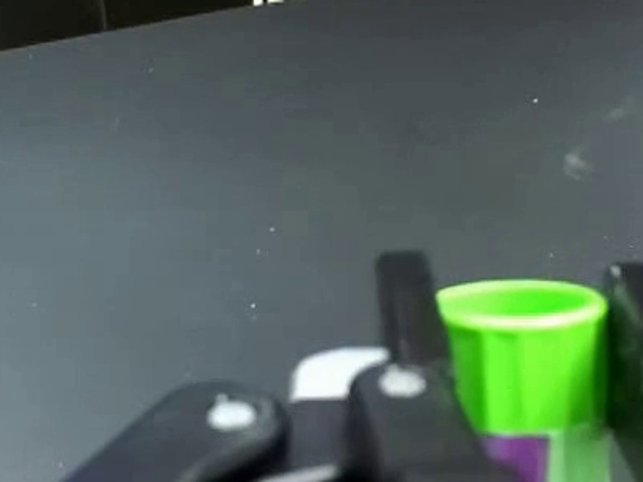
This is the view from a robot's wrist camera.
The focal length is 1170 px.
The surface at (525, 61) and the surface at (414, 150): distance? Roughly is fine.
~0.07 meters
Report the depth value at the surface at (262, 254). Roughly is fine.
~0.38 meters
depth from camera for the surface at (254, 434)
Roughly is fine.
~0.12 meters
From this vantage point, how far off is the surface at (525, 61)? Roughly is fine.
~0.45 meters
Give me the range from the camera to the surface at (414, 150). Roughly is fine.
~0.42 meters
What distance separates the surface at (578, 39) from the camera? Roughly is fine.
~0.46 meters
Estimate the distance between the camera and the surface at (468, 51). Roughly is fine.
~0.46 meters
